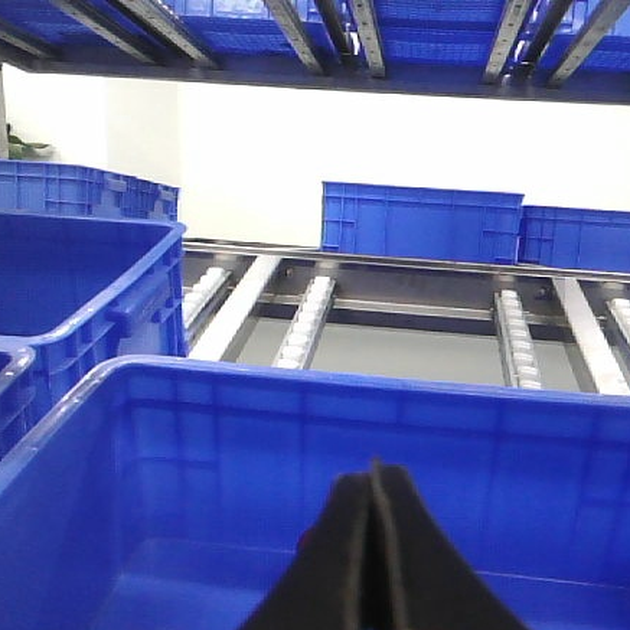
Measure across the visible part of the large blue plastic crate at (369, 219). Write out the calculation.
Physical size ≈ 39.6 cm
Edges: (324, 216), (518, 229)
Apparent size = √((518 - 324)² + (229 - 216)²) = 194 px
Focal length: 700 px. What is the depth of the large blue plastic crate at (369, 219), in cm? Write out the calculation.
Depth = focal length × physical size / apparent size = 700 × 39.6 / 194 = 142.9 cm
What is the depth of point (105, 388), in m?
0.482
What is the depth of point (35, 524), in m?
0.402
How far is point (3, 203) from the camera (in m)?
1.515
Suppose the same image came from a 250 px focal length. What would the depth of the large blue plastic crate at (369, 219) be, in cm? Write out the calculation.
Depth = focal length × physical size / apparent size = 250 × 39.6 / 194 = 51.0 cm
